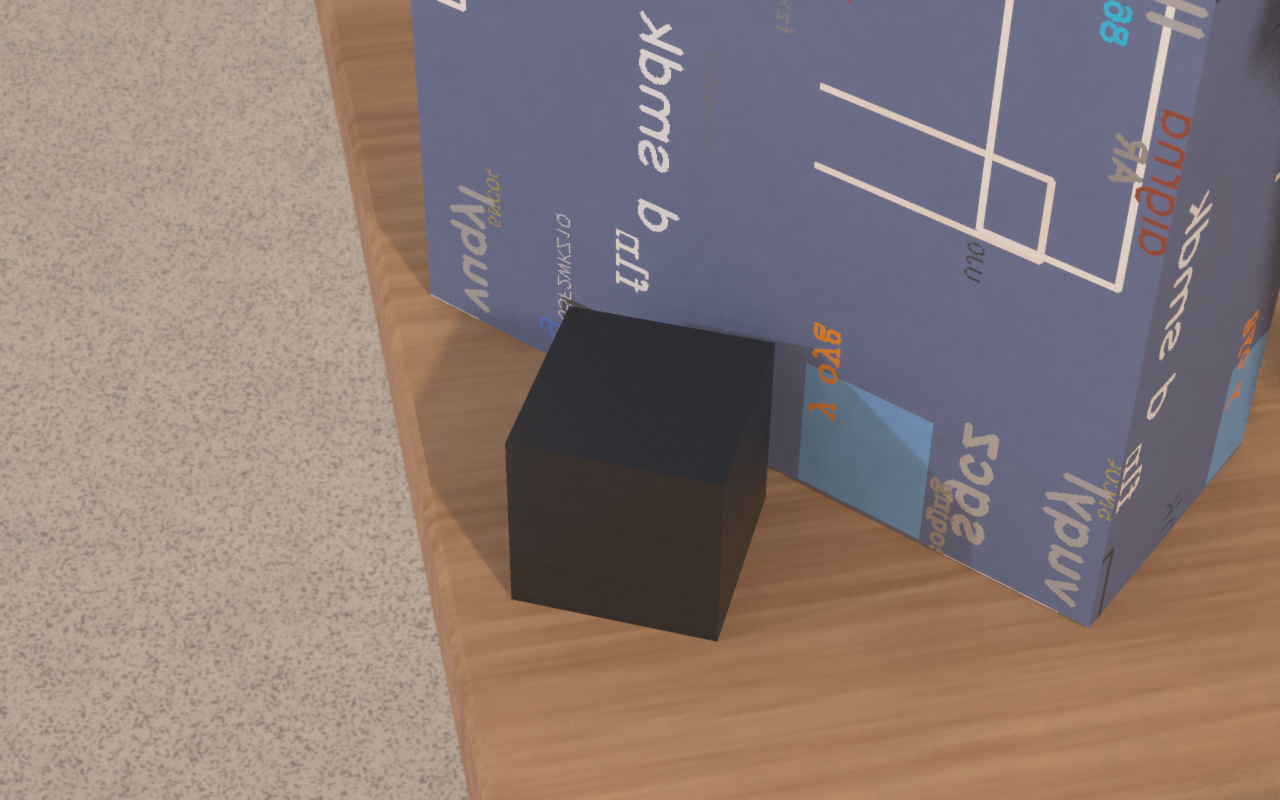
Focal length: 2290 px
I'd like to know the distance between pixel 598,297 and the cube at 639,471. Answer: 2.7 inches.
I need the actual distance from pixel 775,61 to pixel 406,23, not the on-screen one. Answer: 7.9 inches.
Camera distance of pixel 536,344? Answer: 18.6 inches.
